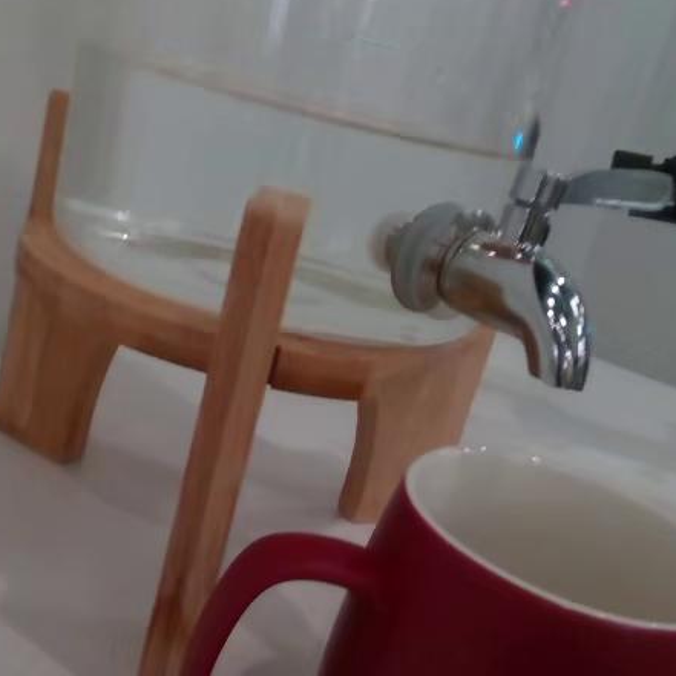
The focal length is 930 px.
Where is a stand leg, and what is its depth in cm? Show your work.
Location: (54, 357)
Endpoints: (2, 357), (100, 388)
Apparent span = sqrt((100 - 2)**2 + (388 - 357)**2) = 103 px
Actual span ~ 4.3 cm
Depth = focal length * actual span / apparent span = 930 * 4.3 / 103 = 38.8 cm
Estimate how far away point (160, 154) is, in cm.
26.8
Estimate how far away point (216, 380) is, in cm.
22.4
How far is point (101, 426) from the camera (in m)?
0.411
